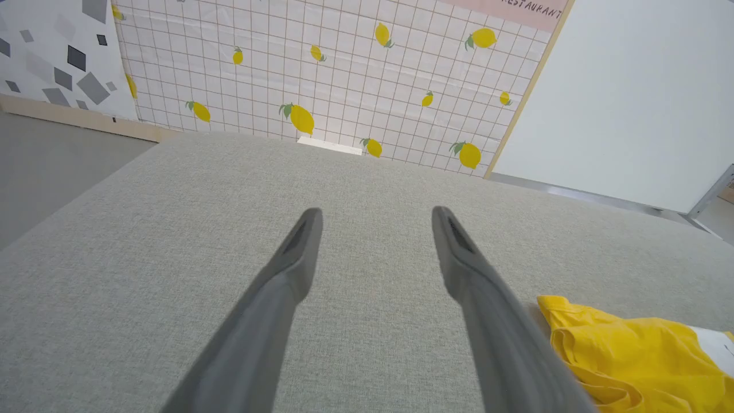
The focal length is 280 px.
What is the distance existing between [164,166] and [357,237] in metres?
0.27

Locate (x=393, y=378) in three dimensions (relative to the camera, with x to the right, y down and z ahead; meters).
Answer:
(0.018, 0.124, 0.187)

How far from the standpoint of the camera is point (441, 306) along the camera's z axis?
0.778 feet

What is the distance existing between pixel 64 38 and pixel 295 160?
103.9cm

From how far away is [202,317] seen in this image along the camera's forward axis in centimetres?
19.9

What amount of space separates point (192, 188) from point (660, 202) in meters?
1.84

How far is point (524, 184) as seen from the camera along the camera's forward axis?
1220mm

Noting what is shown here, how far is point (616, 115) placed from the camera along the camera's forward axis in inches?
40.82

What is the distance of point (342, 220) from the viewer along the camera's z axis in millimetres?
305

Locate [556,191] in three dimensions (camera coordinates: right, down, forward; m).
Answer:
(0.843, -0.019, 1.220)

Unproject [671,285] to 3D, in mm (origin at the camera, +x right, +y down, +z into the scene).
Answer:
(373, 110, 320)

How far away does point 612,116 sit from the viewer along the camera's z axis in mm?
1040

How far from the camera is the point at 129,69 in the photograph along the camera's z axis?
866 millimetres

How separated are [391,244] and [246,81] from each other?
82.1cm

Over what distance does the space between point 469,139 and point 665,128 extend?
2.806ft

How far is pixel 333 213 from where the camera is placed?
1.025ft

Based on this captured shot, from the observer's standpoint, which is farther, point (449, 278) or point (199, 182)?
point (199, 182)

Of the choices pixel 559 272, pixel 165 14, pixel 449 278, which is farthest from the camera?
pixel 165 14

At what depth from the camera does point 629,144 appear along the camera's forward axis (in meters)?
1.10

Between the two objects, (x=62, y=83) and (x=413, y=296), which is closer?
(x=413, y=296)

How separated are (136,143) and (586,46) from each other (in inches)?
64.35

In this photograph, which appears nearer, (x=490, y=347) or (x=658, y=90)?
(x=490, y=347)

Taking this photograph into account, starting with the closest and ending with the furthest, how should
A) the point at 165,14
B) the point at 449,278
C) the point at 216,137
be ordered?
1. the point at 449,278
2. the point at 216,137
3. the point at 165,14
